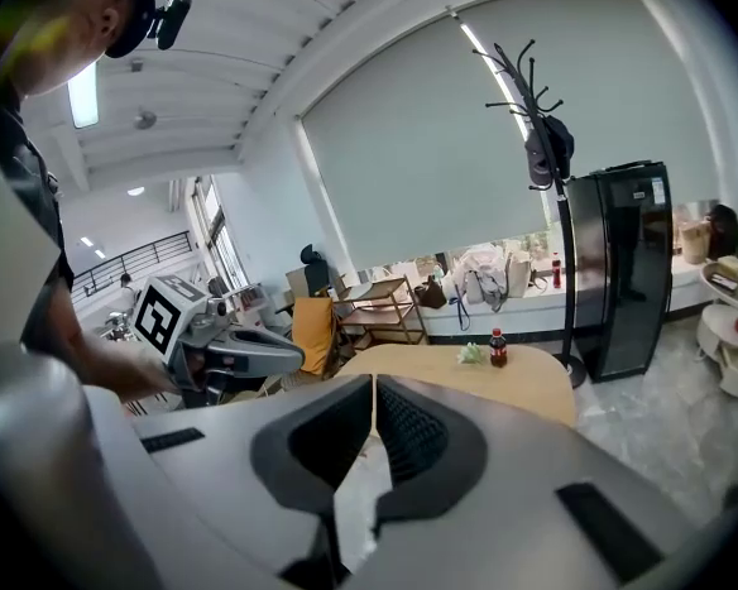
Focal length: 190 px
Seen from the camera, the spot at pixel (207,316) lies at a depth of 0.189 m.
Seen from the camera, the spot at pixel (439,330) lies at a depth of 1.520 m.
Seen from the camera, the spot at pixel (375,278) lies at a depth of 2.298 m.
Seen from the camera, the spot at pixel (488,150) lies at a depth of 0.948 m.
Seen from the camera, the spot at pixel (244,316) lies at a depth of 2.370 m.
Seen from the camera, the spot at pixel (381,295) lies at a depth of 1.282 m.
